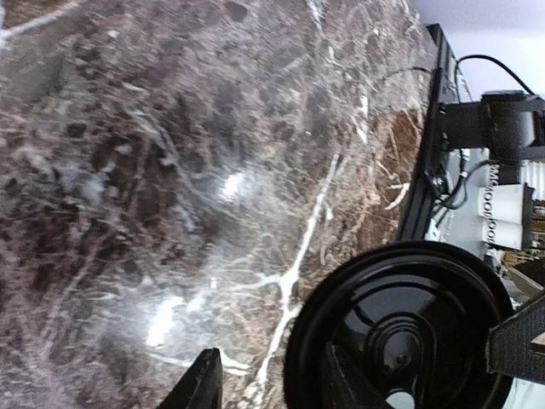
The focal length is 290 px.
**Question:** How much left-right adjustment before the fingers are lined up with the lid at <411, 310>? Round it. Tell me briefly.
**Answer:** About 2 in to the right, I think.

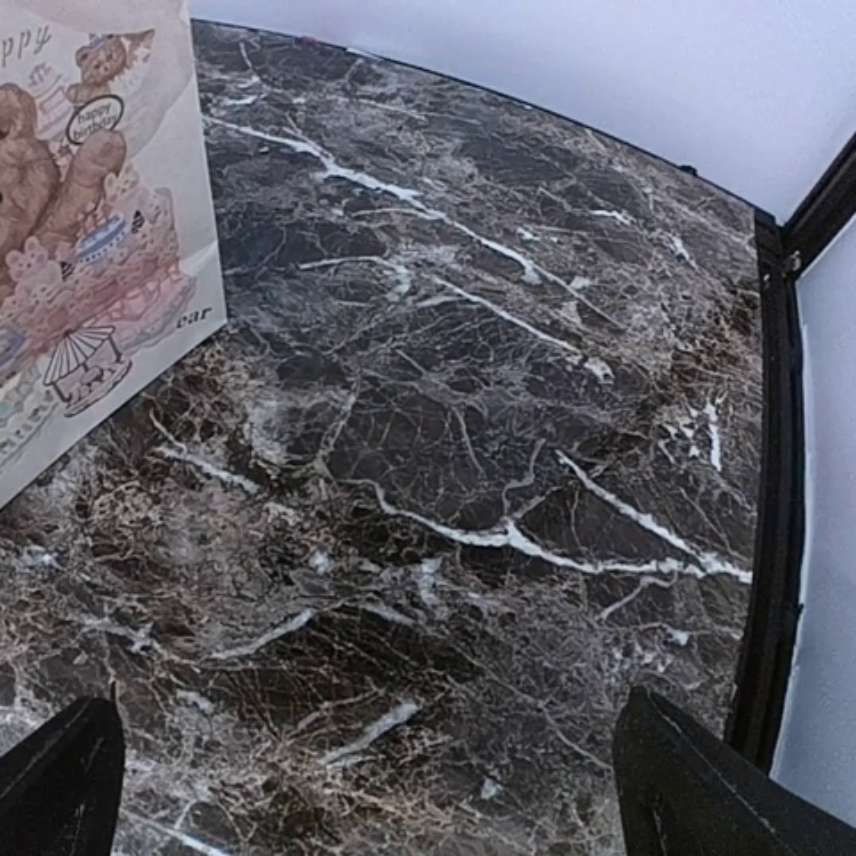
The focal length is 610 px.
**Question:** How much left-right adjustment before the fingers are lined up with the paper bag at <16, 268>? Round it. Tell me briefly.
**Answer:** About 4 in to the left, I think.

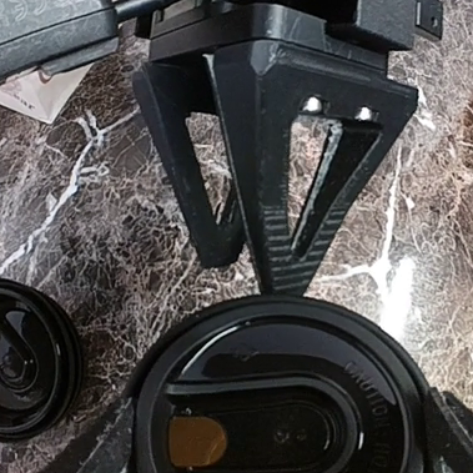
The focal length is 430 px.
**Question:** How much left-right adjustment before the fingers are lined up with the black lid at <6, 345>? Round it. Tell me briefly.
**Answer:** About 6 in to the left, I think.

